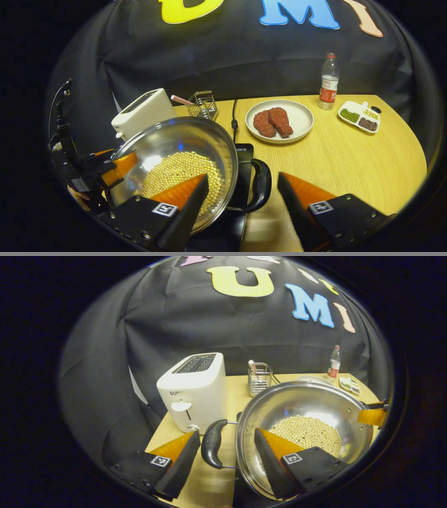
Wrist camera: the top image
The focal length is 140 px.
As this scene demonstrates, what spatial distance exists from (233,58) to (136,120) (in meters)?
0.41

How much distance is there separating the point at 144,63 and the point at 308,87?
2.518ft

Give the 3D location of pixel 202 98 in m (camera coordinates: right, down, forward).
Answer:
(-0.083, -0.119, 0.497)

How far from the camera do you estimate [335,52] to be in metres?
0.30

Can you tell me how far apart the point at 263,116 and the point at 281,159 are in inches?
6.39

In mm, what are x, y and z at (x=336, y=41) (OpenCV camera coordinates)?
(420, -370, 266)

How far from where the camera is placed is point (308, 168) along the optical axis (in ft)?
0.77

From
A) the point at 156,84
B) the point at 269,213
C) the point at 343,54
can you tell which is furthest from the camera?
the point at 156,84

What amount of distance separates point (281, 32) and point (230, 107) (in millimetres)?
394

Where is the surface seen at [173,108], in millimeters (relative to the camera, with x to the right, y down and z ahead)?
(-196, -71, 487)

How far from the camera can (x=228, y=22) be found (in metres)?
0.35

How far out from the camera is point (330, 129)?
29.5cm

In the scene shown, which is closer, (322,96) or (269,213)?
(269,213)

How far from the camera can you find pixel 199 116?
0.45 metres

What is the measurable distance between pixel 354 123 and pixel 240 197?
0.40 m

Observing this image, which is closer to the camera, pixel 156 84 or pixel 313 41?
pixel 313 41

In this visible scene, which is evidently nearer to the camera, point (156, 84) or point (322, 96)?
point (322, 96)

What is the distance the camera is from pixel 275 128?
0.36 m

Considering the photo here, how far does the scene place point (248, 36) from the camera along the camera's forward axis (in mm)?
378

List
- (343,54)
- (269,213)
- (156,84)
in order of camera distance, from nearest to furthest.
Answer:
(269,213) < (343,54) < (156,84)

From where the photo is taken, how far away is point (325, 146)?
0.26 metres

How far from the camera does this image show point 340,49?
27.6 centimetres

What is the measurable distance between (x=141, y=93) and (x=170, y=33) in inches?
14.60
